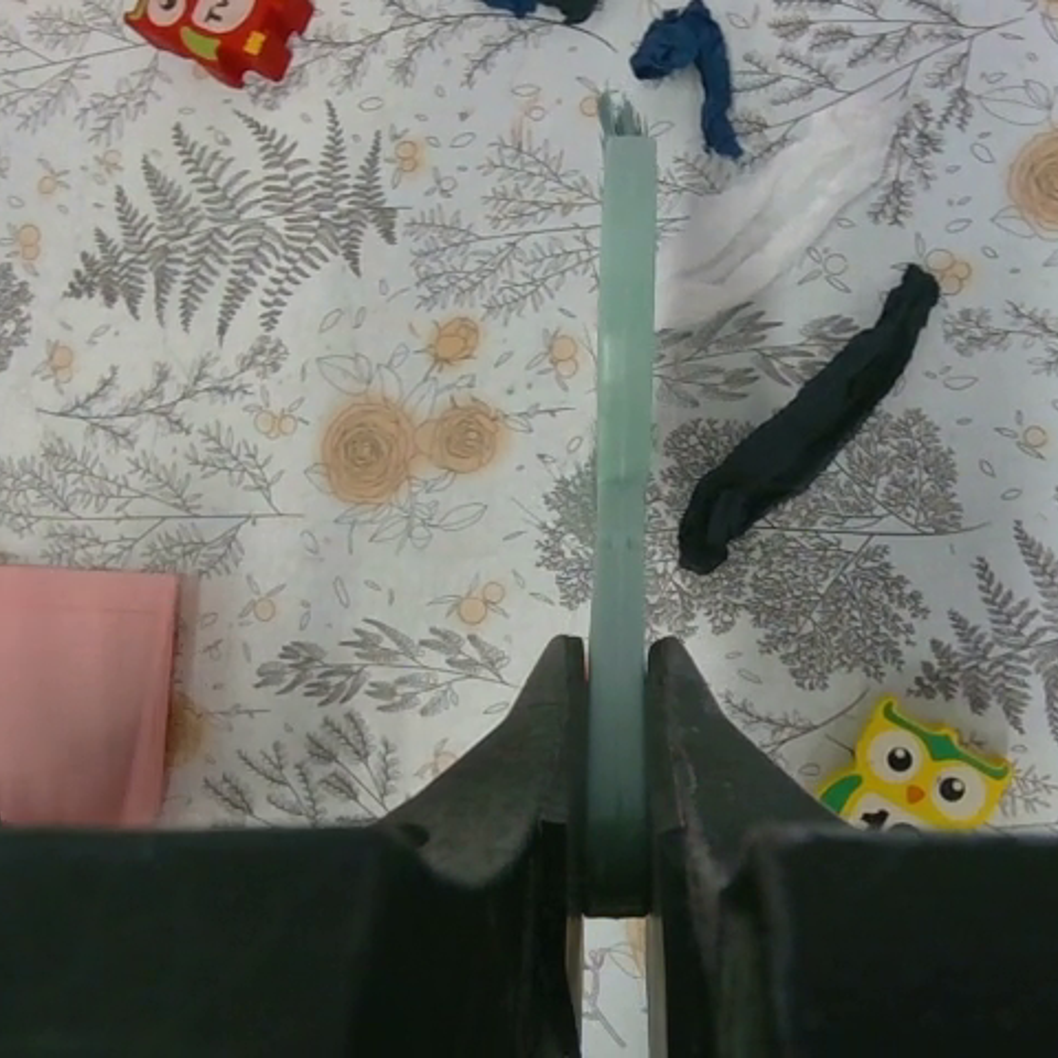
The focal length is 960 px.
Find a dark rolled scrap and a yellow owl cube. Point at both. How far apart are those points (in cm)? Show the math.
Dark rolled scrap: pixel (805, 419), depth ≈ 33.2 cm
Yellow owl cube: pixel (913, 768), depth ≈ 31.6 cm
Gap in the image plane ≈ 12.2 cm
Depth gap = 33.2 - 31.6 = 1.6 cm
Total distance = √(gap in the image plane² + depth gap²) = √(12.2² + 1.6²) = 12.3 cm
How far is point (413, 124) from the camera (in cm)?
38.8
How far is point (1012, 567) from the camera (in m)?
0.331
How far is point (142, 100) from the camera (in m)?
0.415
